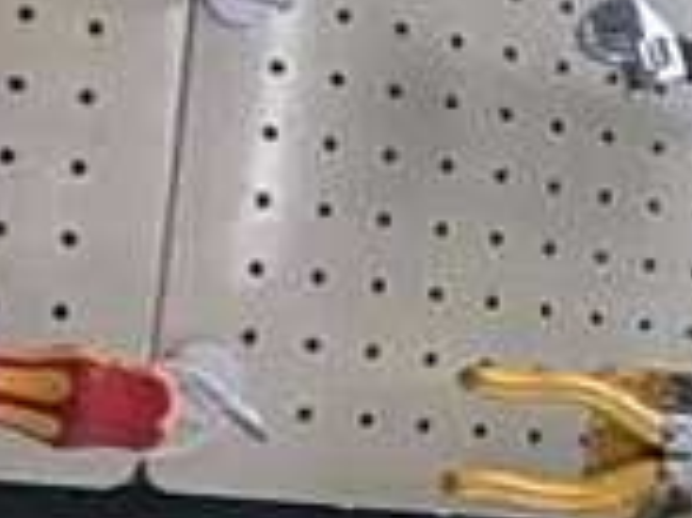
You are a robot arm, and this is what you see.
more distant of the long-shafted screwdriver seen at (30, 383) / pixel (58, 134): Pixel (58, 134)
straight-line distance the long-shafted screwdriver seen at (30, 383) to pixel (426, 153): 23.5 cm
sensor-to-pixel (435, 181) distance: 47.8 cm
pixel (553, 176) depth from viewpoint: 50.9 cm
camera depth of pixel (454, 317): 47.8 cm
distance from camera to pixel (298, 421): 43.9 cm
